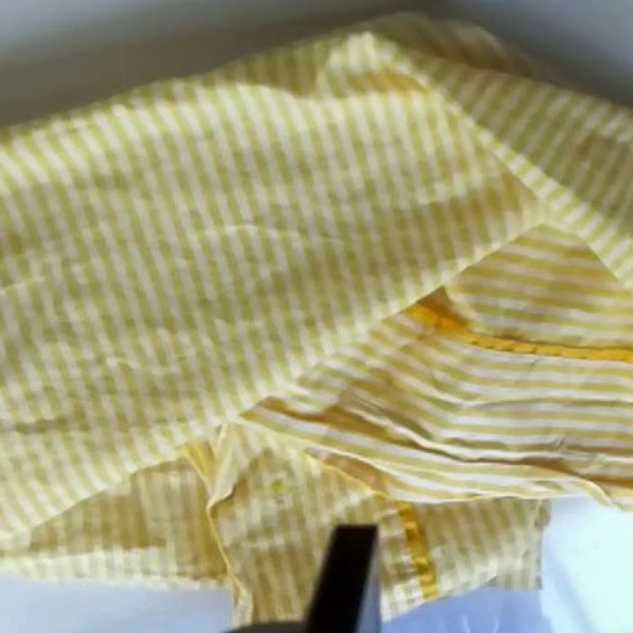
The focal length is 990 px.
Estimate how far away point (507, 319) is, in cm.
44.8
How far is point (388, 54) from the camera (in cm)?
38.0
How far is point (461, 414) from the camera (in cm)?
45.2
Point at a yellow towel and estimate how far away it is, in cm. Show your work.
Position in the image: (293, 297)
Opposite edges: (58, 117), (181, 584)
Size in the image = √((181 - 58)² + (584 - 117)²) = 483 px
Physical size ≈ 21.7 cm
Distance = focal length × physical size / size in the image = 990 × 21.7 / 483 = 44.5 cm
